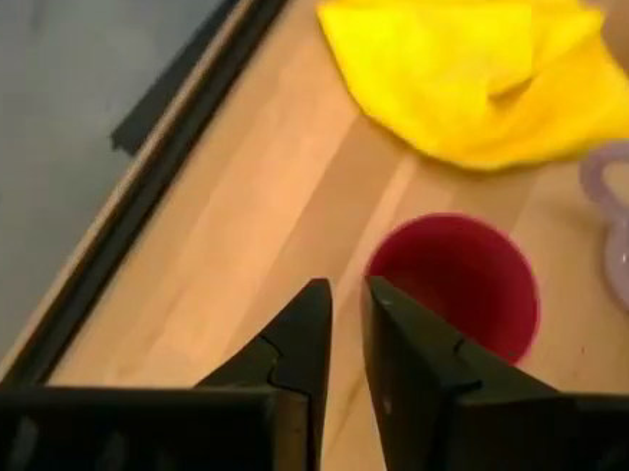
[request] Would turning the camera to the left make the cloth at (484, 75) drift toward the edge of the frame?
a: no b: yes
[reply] b
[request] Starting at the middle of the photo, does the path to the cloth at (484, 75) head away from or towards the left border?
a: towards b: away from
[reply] b
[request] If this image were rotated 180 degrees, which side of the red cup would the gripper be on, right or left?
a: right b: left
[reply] a
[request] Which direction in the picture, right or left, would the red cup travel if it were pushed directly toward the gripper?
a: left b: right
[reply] a
